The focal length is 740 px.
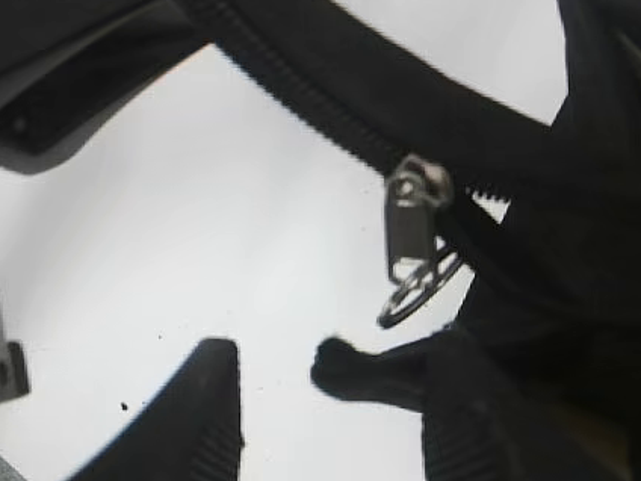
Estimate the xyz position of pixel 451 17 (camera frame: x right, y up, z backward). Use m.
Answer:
(0.059, 0.100, -0.332)

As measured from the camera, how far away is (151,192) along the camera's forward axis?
1.304 feet

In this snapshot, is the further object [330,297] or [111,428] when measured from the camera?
[111,428]

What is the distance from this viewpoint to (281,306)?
1.189ft

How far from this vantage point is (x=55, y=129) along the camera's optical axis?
0.642 ft

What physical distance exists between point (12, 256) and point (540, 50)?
12.26 inches

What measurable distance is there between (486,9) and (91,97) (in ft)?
0.646

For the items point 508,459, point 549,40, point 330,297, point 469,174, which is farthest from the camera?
point 330,297

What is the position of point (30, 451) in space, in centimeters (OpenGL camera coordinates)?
(-16.3, -11.9, -42.5)

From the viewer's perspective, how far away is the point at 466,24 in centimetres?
32.9

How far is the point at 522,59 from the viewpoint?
31.7cm

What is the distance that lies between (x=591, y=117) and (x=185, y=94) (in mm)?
282

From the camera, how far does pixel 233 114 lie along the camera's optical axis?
0.378 metres

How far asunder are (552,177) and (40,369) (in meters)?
0.359

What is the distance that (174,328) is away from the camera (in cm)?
38.8

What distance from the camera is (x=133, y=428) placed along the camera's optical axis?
0.089m

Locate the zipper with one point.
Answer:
(414,242)

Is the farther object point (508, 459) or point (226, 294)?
point (226, 294)
